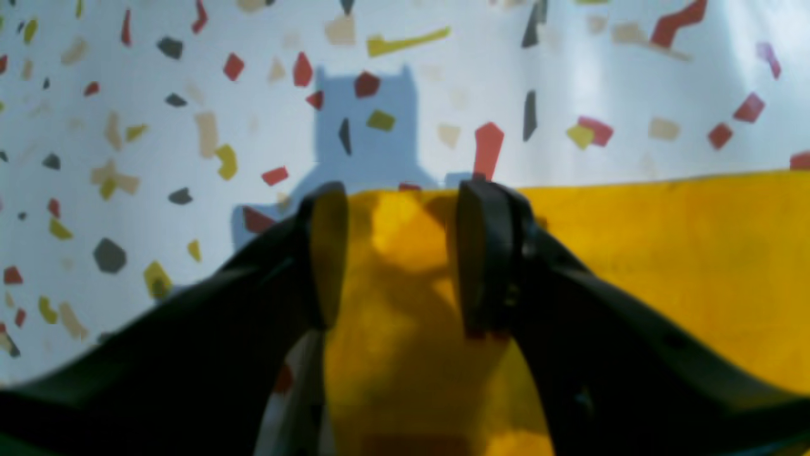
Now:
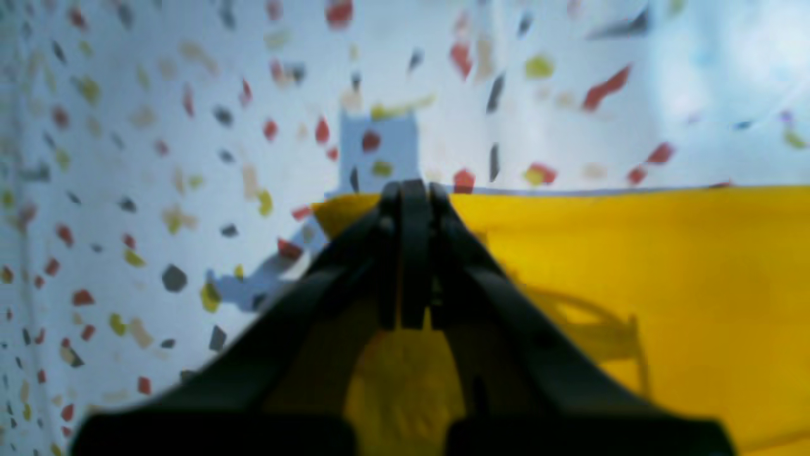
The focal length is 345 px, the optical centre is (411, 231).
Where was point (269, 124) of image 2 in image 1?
[233, 60]
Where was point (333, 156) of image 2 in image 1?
[317, 102]
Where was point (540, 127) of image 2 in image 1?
[593, 69]
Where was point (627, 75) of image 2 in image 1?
[708, 3]
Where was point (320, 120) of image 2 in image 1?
[300, 56]
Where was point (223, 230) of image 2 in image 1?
[172, 196]
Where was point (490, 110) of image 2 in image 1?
[526, 45]
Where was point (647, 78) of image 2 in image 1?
[738, 8]
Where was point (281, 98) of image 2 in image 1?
[248, 26]
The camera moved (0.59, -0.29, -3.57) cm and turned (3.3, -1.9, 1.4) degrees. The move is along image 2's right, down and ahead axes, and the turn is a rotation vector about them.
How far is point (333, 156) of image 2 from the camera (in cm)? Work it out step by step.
Match in image 1: (317, 102)
Lens distortion: small
With the camera's turn undone = (317, 102) rotated by (-3.3, 1.9, -1.4) degrees = (328, 127)
Disparity in y = 127 − 156 = -29 px
Pixels from centre = 127 − 231 = -104 px
Depth = (focal length × move down − pixels from centre × move ahead) ÷ disparity = (345 × (-0.29) − (-104) × (-3.57)) ÷ (-29) = (-100.05 − 371.28) ÷ (-29) = -471.33 ÷ (-29) = 16.3 cm
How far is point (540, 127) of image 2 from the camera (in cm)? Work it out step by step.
Match in image 1: (593, 69)
Lens distortion: small
With the camera's turn undone = (593, 69) rotated by (-3.3, 1.9, -1.4) degrees = (599, 86)
Disparity in x = 599 − 540 = 59 px
Pixels from centre = 599 − 411 = 188 px
Depth = (focal length × move right − pixels from centre × move ahead) ÷ disparity = (345 × 0.59 − 188 × (-3.57)) ÷ 59 = (203.55 − (-671.16)) ÷ 59 = 874.71 ÷ 59 = 14.8 cm
